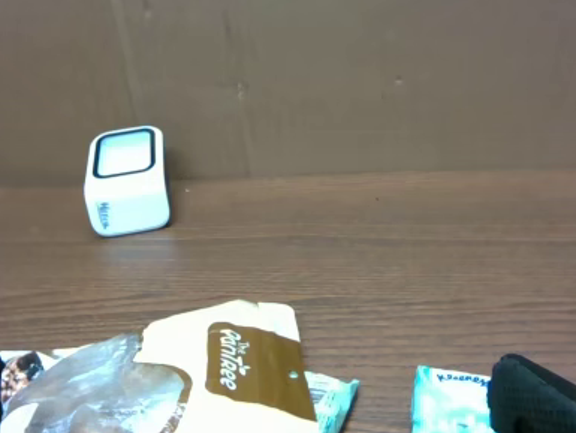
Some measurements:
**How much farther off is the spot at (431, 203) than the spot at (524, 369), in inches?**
About 17.9 inches.

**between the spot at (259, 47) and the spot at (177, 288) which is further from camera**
The spot at (259, 47).

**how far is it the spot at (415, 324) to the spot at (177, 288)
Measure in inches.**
About 8.3 inches.

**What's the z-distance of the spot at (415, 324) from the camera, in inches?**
About 14.8 inches.

